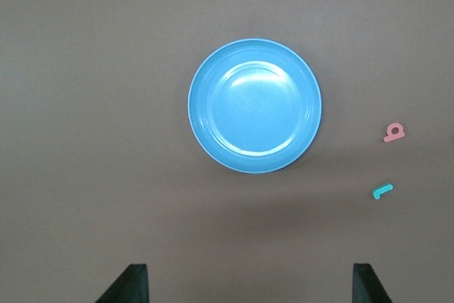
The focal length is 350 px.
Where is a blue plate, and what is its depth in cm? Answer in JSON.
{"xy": [255, 102], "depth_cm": 52.9}
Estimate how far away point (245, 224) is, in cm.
56.4
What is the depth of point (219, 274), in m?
0.578
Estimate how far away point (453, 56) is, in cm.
51.4
